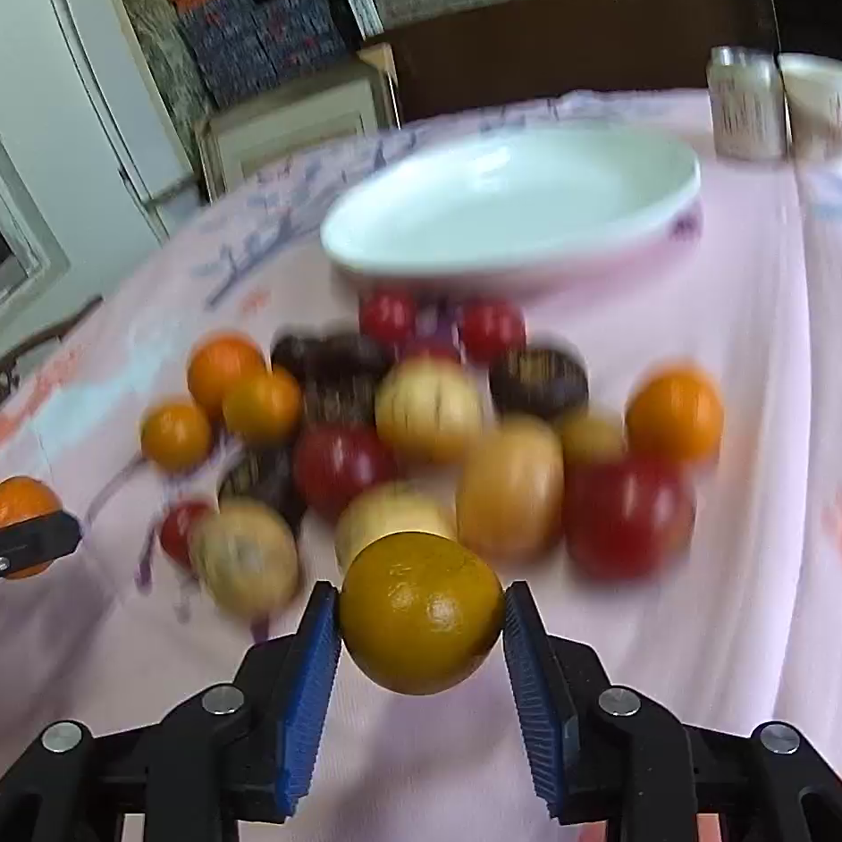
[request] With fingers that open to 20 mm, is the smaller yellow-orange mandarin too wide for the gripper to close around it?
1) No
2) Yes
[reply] 2
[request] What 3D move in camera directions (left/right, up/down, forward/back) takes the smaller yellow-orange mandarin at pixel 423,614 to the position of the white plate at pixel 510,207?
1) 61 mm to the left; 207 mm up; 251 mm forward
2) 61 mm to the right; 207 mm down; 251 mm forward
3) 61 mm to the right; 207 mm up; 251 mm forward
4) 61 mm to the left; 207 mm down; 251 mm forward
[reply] 3
